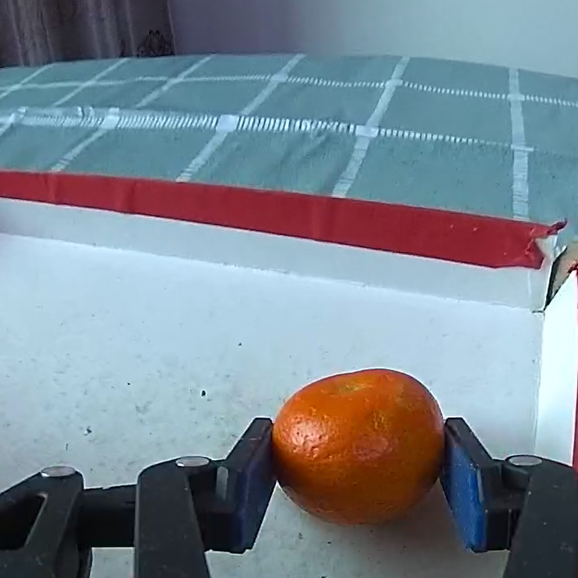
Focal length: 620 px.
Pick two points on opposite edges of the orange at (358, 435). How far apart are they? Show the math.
Physical span ~ 3.4 cm
Endpoints: (358, 370), (358, 524)
Span in pixels = 524 - 370 = 154 px
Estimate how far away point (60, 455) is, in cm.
17.6
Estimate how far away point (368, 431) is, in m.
0.12
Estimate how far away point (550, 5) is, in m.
0.87
